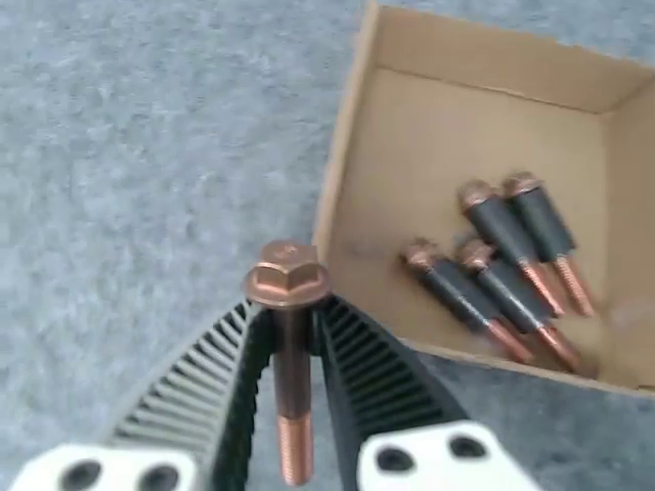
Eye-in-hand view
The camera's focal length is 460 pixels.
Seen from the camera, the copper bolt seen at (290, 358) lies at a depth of 12.5 centimeters.
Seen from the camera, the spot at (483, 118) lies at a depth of 27.1 centimeters.
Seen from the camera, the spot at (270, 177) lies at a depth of 24.0 centimeters.
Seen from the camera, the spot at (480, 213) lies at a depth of 24.4 centimeters.
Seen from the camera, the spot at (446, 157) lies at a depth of 26.3 centimeters.
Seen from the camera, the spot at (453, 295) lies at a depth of 22.8 centimeters.
